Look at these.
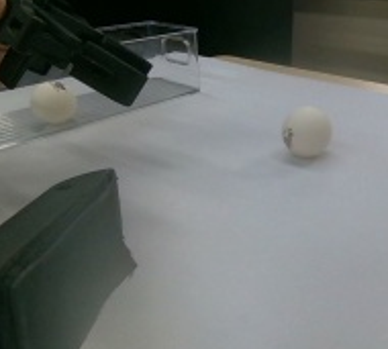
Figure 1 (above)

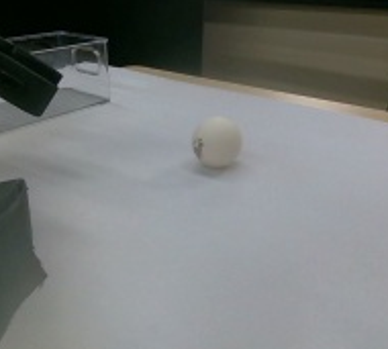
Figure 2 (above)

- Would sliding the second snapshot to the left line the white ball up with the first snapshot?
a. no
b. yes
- a.
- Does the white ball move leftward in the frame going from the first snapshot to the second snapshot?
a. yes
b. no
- a.
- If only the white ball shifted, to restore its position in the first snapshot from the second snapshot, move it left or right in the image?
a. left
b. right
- b.
